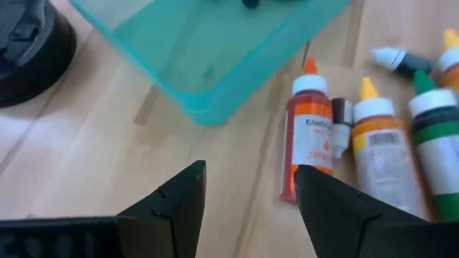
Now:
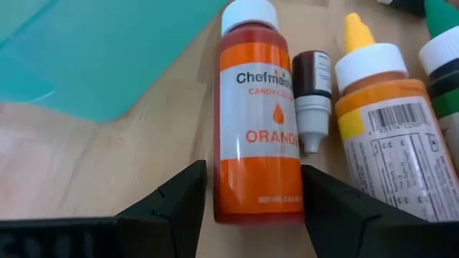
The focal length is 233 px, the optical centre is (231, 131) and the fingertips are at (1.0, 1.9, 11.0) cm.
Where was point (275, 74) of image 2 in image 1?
[323, 121]
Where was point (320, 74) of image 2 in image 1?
[345, 113]
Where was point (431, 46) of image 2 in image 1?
[414, 101]
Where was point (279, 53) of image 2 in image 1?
[325, 109]
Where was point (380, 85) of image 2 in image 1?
[377, 121]
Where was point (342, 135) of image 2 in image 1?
[354, 148]
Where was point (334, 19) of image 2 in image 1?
[356, 76]
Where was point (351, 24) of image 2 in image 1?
[364, 84]
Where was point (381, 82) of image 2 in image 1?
[378, 119]
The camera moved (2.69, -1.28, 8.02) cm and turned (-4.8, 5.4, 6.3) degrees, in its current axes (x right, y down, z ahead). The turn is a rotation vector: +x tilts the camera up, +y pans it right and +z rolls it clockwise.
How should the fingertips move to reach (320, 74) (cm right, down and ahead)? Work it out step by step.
Match in image 1: (345, 113)
Lens distortion: small
Without the rotation = (345, 113) rotated by (4.8, -5.4, -6.3) degrees = (317, 83)
Parallax in y = 83 - 74 = 9 px, too small to triangulate
Depth by eye ~ 10.9 cm
Right of the camera = (x - centre x) * depth / focal length = (320 - 231) * 10.9 / 233 = 4.2 cm
Down from the camera = (y - centre y) * depth / focal length = (74 - 131) * 10.9 / 233 = -2.7 cm
Offset = (right, down, depth) - fingertips = (4.2, -2.7, 10.9) - (1.0, 1.9, 11.0) = (3.2, -4.6, -0.1) cm
If I closed now, would that point be between the fingertips? no
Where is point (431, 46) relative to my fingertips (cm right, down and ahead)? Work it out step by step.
Match in image 1: (414, 101)
Lens distortion: small
Without the rotation = (414, 101) rotated by (4.8, -5.4, -6.3) degrees = (379, 66)
Parallax in x = 379 - 431 = -52 px
Pixels from centre = 379 - 231 = 148 px
Depth = (focal length * move right - pixels from centre * move ahead) / parallax = (233 * 2.69 - 148 * 8.02) / (-52) = (626.77 - 1186.96) / (-52) = -560.19 / (-52) = 10.8 cm
Right of the camera = (x - centre x) * depth / focal length = (431 - 231) * 10.8 / 233 = 9.3 cm
Down from the camera = (y - centre y) * depth / focal length = (46 - 131) * 10.8 / 233 = -3.9 cm
Offset = (right, down, depth) - fingertips = (9.3, -3.9, 10.8) - (1.0, 1.9, 11.0) = (8.3, -5.8, -0.2) cm
If I closed now, would that point be between the fingertips? no
